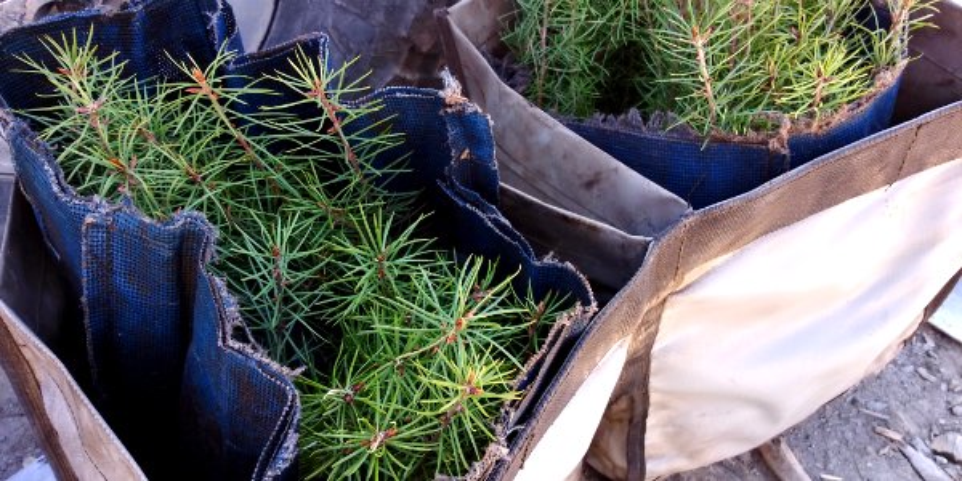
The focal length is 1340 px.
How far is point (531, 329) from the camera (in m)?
0.894
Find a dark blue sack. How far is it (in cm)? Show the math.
Position in the image: (725, 159)
Edges: (568, 127), (889, 124)
Size in pixels = √((889 - 568)² + (127 - 124)²) = 321 px
Physical size ≈ 25.0 cm
Depth = focal length × physical size / size in pixels = 1340 × 25.0 / 321 = 104.4 cm
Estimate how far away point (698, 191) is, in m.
1.062
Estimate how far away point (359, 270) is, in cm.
89.8
